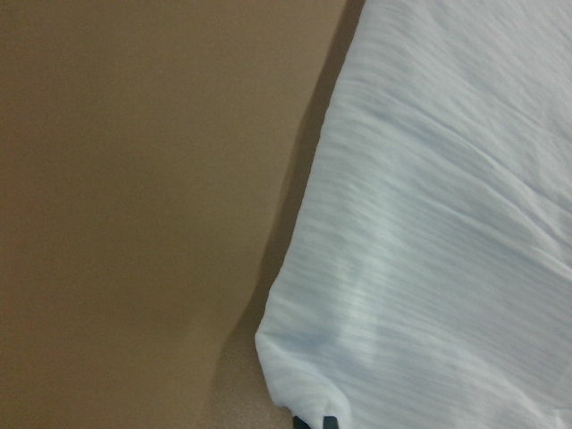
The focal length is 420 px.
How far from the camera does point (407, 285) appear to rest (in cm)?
18.0

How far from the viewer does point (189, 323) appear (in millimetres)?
160

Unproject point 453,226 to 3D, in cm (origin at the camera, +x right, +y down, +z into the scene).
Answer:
(7.4, 0.4, 18.5)

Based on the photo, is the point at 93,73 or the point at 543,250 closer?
the point at 93,73

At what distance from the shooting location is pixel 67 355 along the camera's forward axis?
0.150m

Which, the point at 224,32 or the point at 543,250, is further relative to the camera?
the point at 543,250

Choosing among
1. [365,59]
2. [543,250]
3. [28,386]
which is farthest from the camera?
[543,250]

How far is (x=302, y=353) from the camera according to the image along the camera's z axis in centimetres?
16.5

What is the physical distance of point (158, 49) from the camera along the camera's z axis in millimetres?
158

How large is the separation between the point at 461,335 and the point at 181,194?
13.7cm

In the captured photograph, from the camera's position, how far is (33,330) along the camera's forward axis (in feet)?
0.483

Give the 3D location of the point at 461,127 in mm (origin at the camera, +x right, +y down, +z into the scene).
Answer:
(78, -40, 185)

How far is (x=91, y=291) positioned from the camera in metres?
0.152

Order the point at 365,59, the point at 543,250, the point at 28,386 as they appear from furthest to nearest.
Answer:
the point at 543,250 > the point at 365,59 > the point at 28,386

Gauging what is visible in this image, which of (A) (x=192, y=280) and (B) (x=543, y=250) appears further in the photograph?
(B) (x=543, y=250)

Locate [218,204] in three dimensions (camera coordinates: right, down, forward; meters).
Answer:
(-0.027, -0.005, 0.163)

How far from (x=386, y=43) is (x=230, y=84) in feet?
0.228

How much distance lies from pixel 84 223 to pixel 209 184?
0.047m

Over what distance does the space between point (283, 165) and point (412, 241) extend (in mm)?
65

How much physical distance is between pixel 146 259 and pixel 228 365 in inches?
2.07

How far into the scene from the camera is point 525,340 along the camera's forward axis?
0.637 ft

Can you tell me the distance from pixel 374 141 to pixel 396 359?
94 mm

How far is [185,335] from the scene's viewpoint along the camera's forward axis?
16.0 cm
